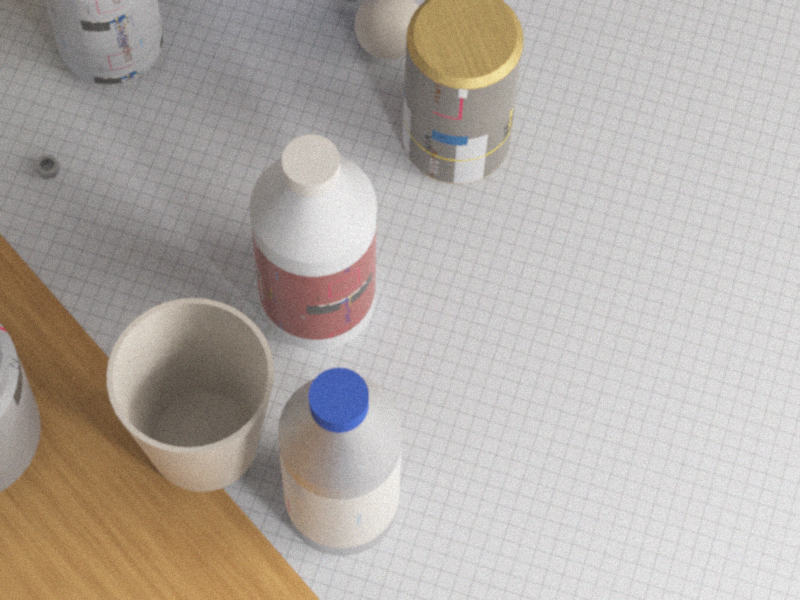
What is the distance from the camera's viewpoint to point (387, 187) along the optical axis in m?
1.25

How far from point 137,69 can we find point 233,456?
0.932 feet

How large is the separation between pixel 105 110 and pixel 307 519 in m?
0.31

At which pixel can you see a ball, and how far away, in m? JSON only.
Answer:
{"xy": [384, 26], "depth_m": 1.256}

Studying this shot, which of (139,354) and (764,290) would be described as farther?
(764,290)

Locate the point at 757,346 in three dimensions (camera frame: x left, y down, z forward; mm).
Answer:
(-210, 27, 1215)

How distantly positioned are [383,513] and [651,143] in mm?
306

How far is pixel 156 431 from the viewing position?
1.18 metres

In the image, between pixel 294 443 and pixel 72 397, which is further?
pixel 72 397

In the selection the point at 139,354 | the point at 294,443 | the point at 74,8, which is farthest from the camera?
the point at 74,8

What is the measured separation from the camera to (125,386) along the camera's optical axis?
1.12 meters

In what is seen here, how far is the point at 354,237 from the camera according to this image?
110.2 centimetres

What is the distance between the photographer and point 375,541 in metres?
1.15

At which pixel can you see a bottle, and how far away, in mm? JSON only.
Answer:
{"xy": [314, 245], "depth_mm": 1095}

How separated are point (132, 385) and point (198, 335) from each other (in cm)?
4.5

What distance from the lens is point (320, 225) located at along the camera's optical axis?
108.9cm

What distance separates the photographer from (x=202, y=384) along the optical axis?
118.3 centimetres

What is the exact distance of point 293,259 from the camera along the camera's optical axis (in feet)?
3.61

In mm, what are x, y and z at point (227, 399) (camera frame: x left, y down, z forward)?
(99, 57, 1190)
